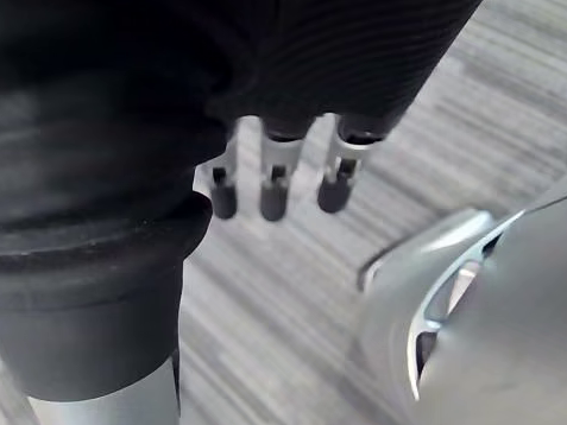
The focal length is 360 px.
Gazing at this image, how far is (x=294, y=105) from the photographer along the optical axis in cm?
8.5

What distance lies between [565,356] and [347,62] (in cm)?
13.4

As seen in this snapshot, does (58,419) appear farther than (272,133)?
No

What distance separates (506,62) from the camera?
0.569 m

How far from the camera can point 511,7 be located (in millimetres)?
576

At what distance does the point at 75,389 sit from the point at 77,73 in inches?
2.19

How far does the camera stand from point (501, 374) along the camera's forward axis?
0.155m

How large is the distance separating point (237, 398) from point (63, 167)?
0.704 meters

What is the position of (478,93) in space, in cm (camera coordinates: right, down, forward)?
(29.1, -17.7, 57.7)

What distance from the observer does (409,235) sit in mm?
586

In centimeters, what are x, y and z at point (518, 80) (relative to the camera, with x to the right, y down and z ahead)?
(34.1, -19.1, 56.3)

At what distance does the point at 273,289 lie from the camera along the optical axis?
0.649 m

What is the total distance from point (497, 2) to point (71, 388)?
718mm

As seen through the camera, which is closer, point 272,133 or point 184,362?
point 272,133

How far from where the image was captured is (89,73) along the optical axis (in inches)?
1.77

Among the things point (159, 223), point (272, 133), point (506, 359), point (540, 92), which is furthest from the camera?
point (540, 92)

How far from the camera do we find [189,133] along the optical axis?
58 millimetres

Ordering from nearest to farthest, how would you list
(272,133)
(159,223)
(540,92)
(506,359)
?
(159,223) < (272,133) < (506,359) < (540,92)

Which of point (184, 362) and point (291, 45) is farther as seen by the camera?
point (184, 362)

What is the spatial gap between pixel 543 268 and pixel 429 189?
0.439m

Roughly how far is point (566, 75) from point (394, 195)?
27.9 cm

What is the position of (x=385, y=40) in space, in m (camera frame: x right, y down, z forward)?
(0.019, -0.032, 0.071)

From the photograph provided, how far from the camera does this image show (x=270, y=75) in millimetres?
71
